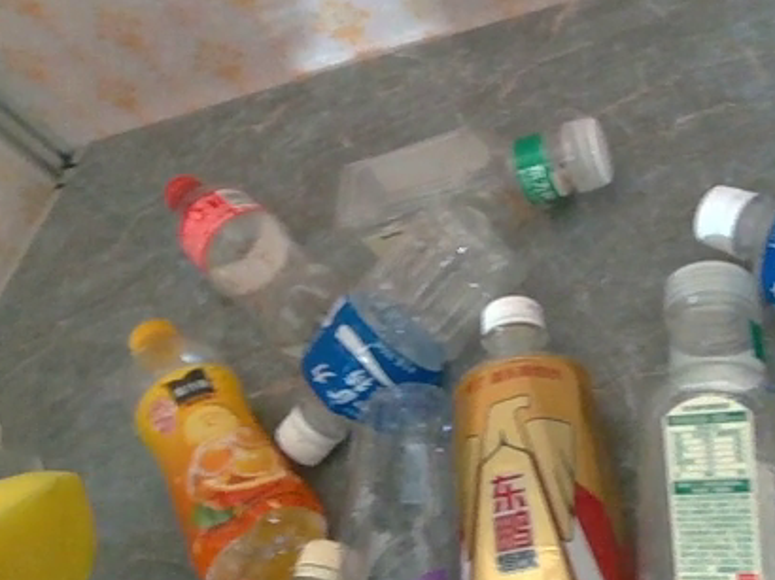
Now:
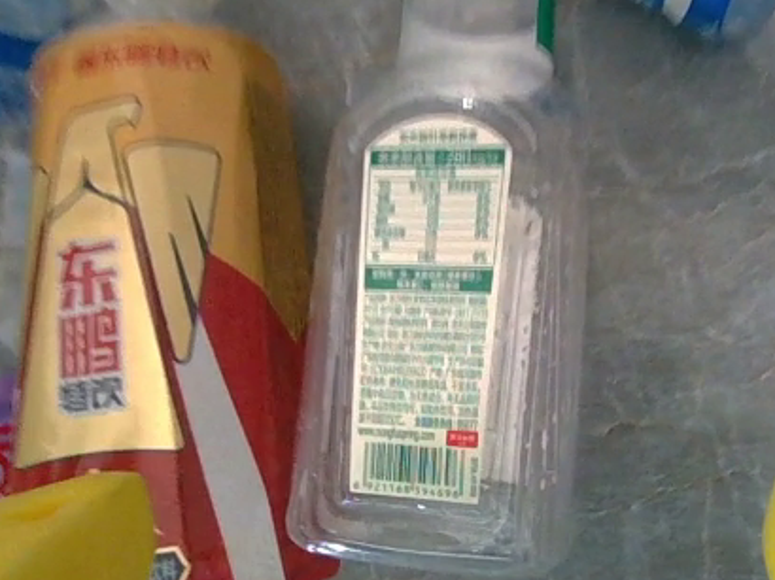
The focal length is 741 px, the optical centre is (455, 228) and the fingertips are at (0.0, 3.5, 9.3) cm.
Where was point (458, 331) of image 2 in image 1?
[734, 515]
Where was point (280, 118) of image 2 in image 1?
[593, 408]
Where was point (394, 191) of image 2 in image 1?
[683, 439]
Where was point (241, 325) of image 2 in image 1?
[595, 521]
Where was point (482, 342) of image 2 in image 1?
[750, 521]
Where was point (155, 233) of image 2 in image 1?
[545, 467]
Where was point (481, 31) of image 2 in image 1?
[717, 351]
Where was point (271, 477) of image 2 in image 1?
out of view
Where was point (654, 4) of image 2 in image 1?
out of view
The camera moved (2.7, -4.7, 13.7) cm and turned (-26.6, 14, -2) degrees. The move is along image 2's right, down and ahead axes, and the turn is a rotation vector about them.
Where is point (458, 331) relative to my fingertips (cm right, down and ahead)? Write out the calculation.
In image 1: (734, 515)
Lens distortion: small
Without the rotation = (734, 515) rotated by (26.6, -14, 2) degrees = (524, 156)
Parallax in y = 156 - 331 = -175 px
Pixels from centre = 156 - 228 = -72 px
Depth = (focal length × move down - pixels from centre × move ahead) / parallax = (741 × (-4.7) - (-72) × 13.7) / (-175) = (-3482.7 - (-986.4)) / (-175) = -2496.3 / (-175) = 14.3 cm
Right of the camera = (x - centre x) × depth / focal length = (458 - 455) × 14.3 / 741 = 0.1 cm
Down from the camera = (y - centre y) × depth / focal length = (331 - 228) × 14.3 / 741 = 2.0 cm
Offset = (right, down, depth) - fingertips = (0.1, 2.0, 14.3) - (0.0, 3.5, 9.3) = (0.1, -1.5, 5.0) cm
Would closing now pinch that exact spot? no
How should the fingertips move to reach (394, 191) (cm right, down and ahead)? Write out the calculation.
In image 1: (683, 439)
Lens distortion: small
Without the rotation = (683, 439) rotated by (26.6, -14, 2) degrees = (488, 89)
Parallax in y = 89 - 191 = -102 px
Pixels from centre = 89 - 228 = -139 px
Depth = (focal length × move down - pixels from centre × move ahead) / parallax = (741 × (-4.7) - (-139) × 13.7) / (-102) = (-3482.7 - (-1904.3)) / (-102) = -1578.4 / (-102) = 15.5 cm
Right of the camera = (x - centre x) × depth / focal length = (394 - 455) × 15.5 / 741 = -1.3 cm
Down from the camera = (y - centre y) × depth / focal length = (191 - 228) × 15.5 / 741 = -0.8 cm
Offset = (right, down, depth) - fingertips = (-1.3, -0.8, 15.5) - (0.0, 3.5, 9.3) = (-1.3, -4.3, 6.2) cm
Would closing now pinch that exact spot? no
